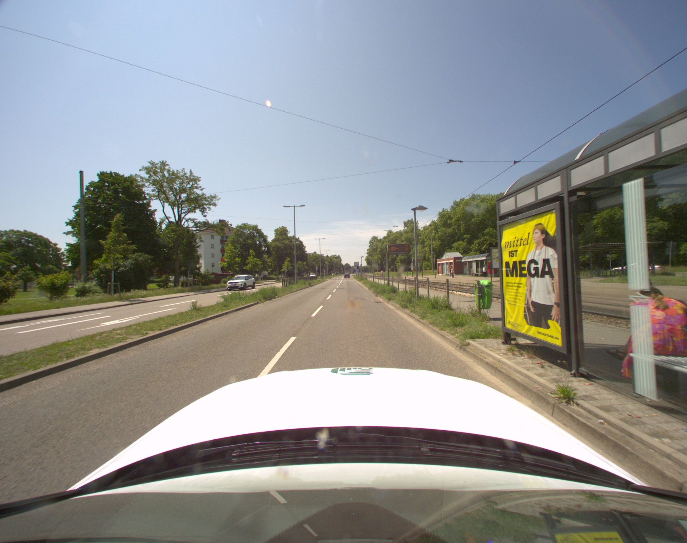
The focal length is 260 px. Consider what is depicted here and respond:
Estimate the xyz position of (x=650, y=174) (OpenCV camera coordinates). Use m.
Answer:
(4.14, -1.28, 3.52)

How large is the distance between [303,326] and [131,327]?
4755mm

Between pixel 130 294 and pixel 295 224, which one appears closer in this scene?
pixel 130 294

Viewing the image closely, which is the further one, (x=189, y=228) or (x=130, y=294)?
(x=189, y=228)

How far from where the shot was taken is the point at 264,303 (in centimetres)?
1360

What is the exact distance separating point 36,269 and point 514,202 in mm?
89734

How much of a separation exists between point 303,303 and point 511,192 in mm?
11200

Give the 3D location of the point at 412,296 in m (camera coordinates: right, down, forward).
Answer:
(2.72, 1.12, 10.86)

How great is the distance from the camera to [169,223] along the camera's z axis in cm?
3280

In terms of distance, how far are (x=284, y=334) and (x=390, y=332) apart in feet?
8.73

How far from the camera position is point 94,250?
90.7 feet

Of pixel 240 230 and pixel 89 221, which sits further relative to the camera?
pixel 240 230

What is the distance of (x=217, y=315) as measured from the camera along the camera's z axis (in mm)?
9212

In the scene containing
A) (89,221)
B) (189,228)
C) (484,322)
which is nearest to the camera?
(484,322)

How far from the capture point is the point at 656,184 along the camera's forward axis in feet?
11.7

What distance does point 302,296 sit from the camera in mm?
17706

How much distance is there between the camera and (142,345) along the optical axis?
220 inches

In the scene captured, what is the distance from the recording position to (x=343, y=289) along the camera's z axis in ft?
84.5

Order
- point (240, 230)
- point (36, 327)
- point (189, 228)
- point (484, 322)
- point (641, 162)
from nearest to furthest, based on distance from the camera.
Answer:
point (641, 162) → point (484, 322) → point (36, 327) → point (189, 228) → point (240, 230)

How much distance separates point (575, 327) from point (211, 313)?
1029 cm

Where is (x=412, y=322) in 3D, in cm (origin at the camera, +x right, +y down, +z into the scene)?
(196, 157, 786)

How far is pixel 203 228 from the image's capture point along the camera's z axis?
32.8 m

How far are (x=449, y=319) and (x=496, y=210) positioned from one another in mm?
3150
